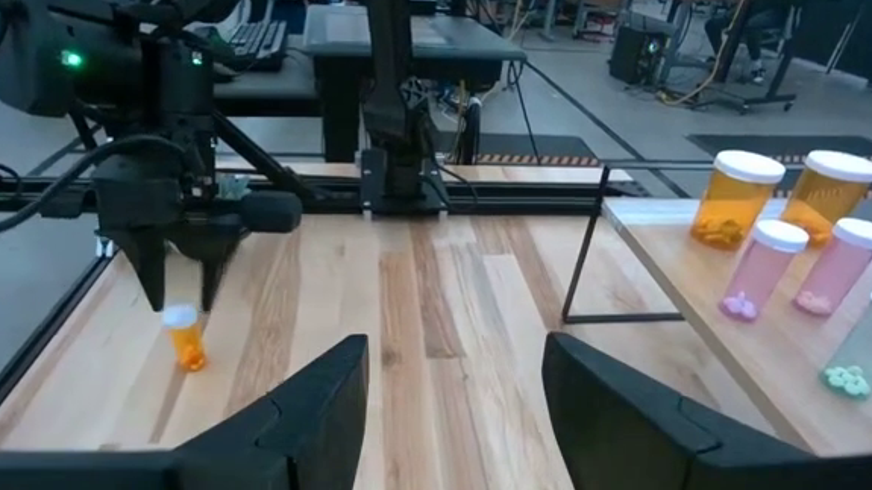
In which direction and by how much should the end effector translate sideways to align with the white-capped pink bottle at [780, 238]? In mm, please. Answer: 201 millimetres right
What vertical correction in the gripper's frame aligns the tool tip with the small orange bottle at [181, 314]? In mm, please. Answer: 127 millimetres down
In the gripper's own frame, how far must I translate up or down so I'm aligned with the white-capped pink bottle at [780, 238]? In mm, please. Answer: 25 millimetres down
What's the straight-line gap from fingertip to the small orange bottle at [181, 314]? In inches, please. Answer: 14.8 inches
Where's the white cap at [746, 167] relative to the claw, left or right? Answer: Right
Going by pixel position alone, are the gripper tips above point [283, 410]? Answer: Yes
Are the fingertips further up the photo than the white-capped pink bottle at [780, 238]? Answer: No
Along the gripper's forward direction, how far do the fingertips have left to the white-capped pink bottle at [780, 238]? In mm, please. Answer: 174 millimetres
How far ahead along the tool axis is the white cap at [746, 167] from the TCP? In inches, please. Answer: 10.5 inches
